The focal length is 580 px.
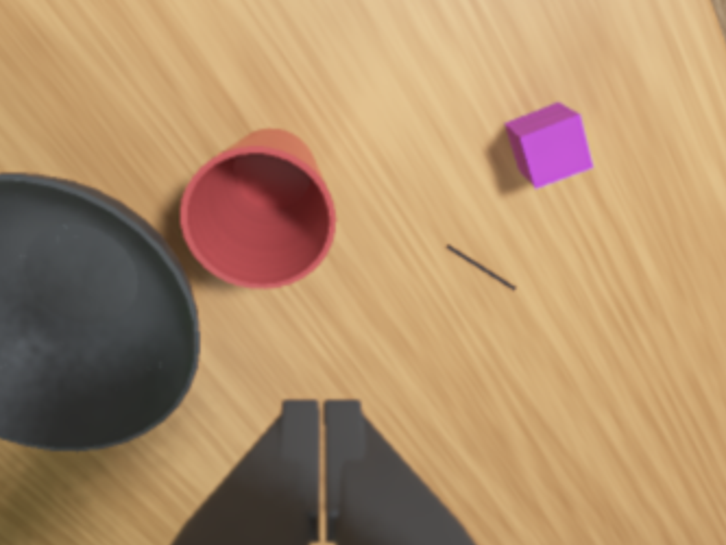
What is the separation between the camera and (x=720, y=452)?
458mm

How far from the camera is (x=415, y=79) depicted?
1.030ft

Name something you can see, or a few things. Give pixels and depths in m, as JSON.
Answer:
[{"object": "cup", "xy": [260, 212], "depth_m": 0.336}, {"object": "block", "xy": [550, 144], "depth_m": 0.305}, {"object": "bowl", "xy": [38, 310], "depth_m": 0.366}]

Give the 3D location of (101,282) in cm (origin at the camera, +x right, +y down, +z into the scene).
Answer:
(-16.9, 0.6, 35.9)

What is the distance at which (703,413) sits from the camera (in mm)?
439

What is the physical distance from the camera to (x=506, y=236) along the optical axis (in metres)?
0.364

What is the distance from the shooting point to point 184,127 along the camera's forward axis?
31.9cm

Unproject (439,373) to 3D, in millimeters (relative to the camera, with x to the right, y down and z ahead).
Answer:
(51, 69, 412)

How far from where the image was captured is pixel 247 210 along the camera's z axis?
33.1 cm

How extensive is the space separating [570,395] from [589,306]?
0.073 metres

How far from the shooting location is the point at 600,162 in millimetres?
344

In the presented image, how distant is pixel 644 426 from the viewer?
0.443 meters
